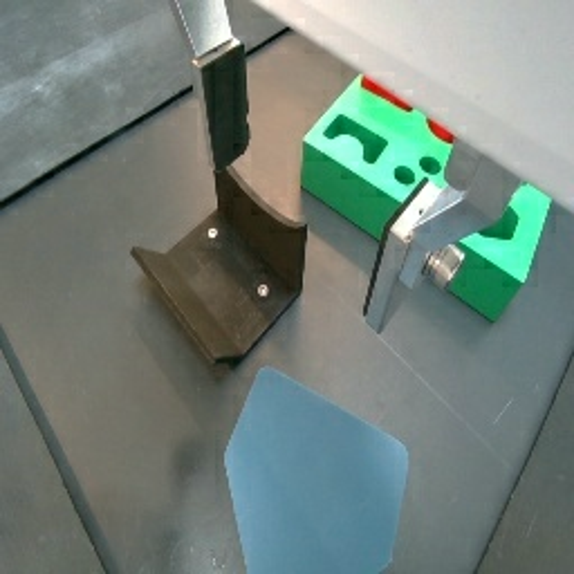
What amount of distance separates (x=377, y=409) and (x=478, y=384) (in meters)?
0.093

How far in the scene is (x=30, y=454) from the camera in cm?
25.4

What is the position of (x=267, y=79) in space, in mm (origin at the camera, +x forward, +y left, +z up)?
(507, 18, 227)

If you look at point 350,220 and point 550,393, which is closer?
point 550,393

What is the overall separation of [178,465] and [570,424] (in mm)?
305

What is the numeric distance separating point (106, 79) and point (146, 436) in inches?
13.46

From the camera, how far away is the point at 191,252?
1.164 ft

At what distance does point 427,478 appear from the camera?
0.884 feet

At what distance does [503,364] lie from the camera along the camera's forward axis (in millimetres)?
313

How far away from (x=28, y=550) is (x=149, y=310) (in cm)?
16.1

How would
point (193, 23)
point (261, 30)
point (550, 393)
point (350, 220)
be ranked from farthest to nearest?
point (261, 30), point (350, 220), point (550, 393), point (193, 23)

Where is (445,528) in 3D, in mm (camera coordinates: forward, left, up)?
(254, -121, -133)

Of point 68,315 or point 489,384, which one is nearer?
point 489,384

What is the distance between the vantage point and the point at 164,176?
1.358ft

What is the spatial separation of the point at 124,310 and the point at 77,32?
279 mm

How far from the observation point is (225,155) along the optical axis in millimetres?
162

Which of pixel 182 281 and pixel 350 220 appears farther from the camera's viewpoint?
pixel 350 220

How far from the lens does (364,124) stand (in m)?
0.383

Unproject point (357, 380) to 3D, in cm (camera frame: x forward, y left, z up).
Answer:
(30.5, -6.7, -6.1)

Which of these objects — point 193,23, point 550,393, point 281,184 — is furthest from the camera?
point 281,184

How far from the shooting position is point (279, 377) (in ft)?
0.469

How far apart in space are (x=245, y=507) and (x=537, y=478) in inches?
9.75

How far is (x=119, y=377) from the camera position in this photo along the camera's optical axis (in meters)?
0.301
